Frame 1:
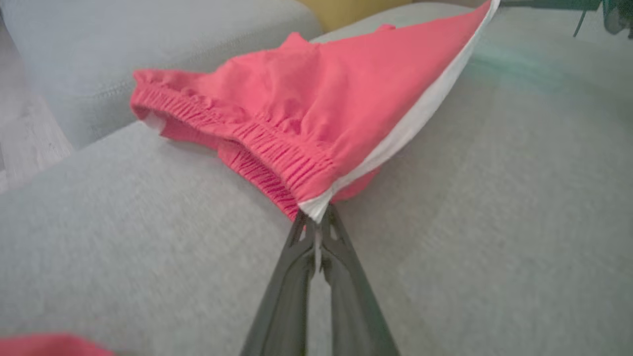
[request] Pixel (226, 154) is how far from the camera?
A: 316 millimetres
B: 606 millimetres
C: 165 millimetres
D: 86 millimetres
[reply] C: 165 millimetres
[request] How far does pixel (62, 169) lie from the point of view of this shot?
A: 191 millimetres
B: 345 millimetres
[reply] A: 191 millimetres
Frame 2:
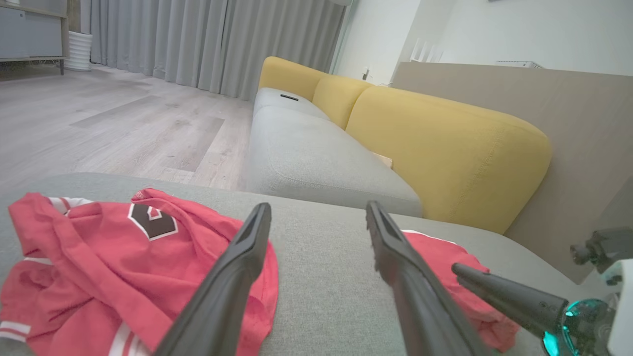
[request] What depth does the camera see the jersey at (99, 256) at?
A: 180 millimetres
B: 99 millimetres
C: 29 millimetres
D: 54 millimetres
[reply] A: 180 millimetres
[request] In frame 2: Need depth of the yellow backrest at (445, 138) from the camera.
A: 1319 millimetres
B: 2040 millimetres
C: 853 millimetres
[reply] C: 853 millimetres
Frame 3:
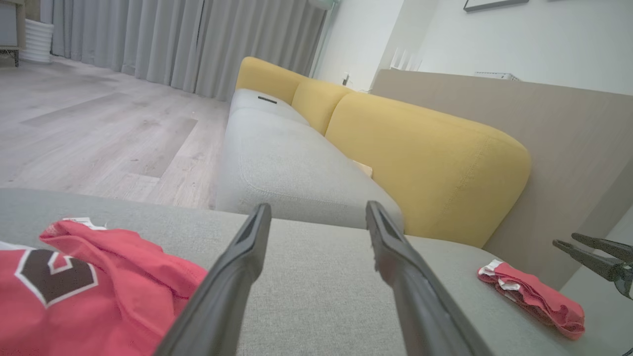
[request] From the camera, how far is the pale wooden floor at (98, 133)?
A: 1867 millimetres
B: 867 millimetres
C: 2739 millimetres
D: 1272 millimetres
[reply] D: 1272 millimetres
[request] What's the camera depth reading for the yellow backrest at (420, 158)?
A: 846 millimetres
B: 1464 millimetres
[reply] A: 846 millimetres
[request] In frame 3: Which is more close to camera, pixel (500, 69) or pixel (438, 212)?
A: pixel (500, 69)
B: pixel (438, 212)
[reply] B: pixel (438, 212)
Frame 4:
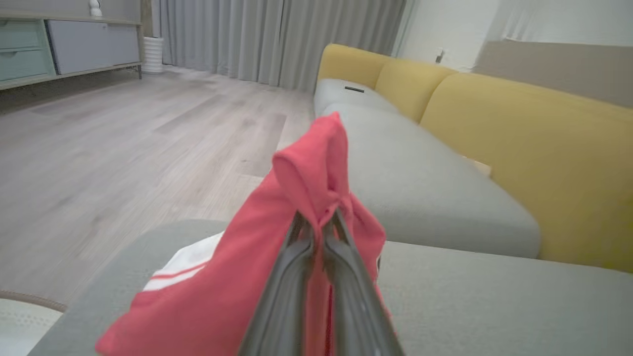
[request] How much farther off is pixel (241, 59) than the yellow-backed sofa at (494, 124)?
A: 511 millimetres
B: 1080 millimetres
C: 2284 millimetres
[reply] C: 2284 millimetres
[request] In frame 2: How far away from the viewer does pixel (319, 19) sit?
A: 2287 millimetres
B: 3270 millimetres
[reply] B: 3270 millimetres
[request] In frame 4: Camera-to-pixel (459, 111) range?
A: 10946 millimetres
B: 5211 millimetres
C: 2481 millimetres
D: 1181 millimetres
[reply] D: 1181 millimetres
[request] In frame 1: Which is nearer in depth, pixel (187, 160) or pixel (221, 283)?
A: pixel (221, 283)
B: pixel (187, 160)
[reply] A: pixel (221, 283)
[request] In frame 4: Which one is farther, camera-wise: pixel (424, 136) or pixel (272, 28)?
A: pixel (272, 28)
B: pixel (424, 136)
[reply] A: pixel (272, 28)
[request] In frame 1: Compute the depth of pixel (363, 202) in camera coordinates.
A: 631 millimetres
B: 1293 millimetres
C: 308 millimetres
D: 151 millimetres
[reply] D: 151 millimetres
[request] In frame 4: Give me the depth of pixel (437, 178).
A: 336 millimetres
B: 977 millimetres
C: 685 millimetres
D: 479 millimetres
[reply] C: 685 millimetres
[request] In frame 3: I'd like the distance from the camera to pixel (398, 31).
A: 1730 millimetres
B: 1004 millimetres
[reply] A: 1730 millimetres
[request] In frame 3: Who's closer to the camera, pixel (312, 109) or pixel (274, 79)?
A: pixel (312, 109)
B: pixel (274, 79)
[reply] A: pixel (312, 109)
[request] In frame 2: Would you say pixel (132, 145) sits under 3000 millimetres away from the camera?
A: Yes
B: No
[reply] A: Yes
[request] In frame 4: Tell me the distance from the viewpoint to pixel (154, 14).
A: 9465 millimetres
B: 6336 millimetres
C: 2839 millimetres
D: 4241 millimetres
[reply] C: 2839 millimetres
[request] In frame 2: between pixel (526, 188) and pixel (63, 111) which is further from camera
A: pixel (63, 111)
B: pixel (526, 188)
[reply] A: pixel (63, 111)
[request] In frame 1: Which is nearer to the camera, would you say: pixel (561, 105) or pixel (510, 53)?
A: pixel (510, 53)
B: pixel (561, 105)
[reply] B: pixel (561, 105)
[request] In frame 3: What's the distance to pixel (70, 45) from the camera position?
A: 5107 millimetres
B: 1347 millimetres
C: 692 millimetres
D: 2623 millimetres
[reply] D: 2623 millimetres
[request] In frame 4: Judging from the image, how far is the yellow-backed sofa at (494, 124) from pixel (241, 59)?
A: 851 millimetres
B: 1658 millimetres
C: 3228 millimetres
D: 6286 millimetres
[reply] C: 3228 millimetres
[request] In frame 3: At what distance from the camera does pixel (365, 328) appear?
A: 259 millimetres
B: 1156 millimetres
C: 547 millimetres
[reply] A: 259 millimetres
